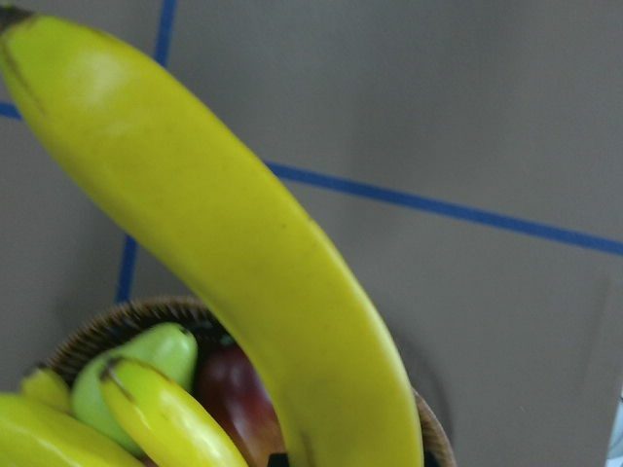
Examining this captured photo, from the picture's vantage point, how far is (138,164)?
0.293 ft

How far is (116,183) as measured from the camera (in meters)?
0.091

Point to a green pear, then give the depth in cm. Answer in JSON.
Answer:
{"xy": [148, 358], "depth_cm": 25.9}

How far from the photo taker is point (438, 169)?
0.334 m

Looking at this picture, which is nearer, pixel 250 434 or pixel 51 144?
pixel 51 144

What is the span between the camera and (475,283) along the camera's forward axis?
34.2 cm

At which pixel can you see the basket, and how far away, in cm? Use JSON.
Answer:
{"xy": [107, 325], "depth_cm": 29.0}

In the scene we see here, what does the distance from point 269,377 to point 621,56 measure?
0.359m

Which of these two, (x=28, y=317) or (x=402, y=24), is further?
(x=28, y=317)

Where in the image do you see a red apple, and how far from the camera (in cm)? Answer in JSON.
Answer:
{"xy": [234, 394], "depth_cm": 25.8}

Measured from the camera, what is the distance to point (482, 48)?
325 mm

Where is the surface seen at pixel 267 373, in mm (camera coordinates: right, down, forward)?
(-11, 34, 107)

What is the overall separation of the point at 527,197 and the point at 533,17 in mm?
130

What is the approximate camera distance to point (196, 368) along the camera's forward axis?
0.275m

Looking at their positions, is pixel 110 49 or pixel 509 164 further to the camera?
pixel 509 164

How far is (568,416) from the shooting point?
1.157ft

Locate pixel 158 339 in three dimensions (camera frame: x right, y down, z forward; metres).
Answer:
(-0.091, 0.063, 0.265)

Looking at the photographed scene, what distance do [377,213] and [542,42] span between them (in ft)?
0.563

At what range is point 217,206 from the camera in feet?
0.300

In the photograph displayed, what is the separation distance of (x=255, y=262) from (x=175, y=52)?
28.4 cm
